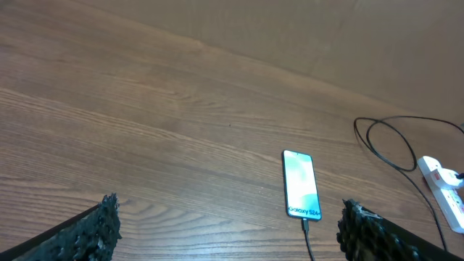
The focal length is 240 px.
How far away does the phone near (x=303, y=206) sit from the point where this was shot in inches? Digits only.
19.0
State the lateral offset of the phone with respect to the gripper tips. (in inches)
right 5.7
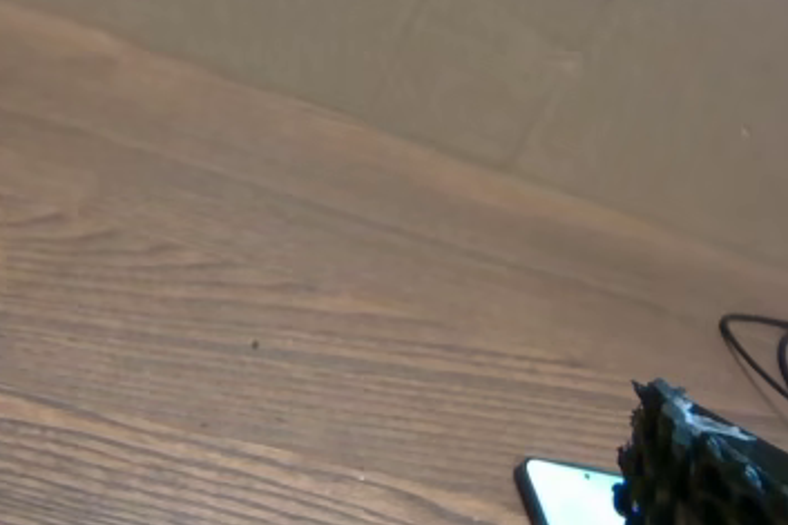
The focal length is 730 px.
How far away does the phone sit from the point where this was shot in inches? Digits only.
13.5
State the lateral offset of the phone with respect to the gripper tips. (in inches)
right 5.1
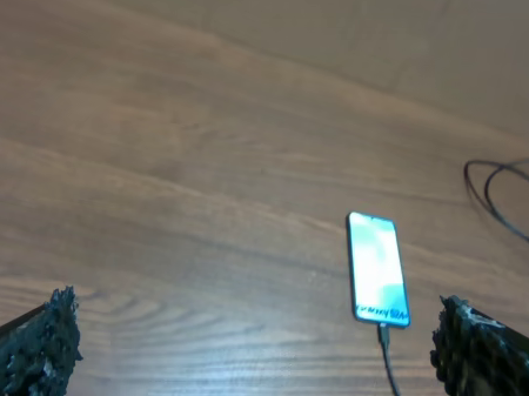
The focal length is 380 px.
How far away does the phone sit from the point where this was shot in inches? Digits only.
19.5
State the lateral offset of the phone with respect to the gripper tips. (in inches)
right 6.1
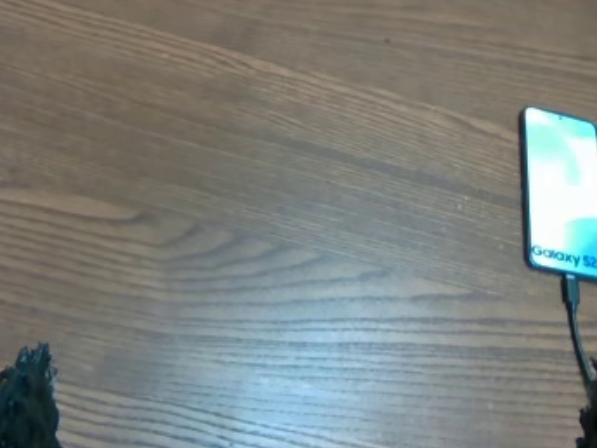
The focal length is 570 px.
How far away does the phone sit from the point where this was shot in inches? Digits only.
18.3
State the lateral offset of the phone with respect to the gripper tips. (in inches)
right 7.8
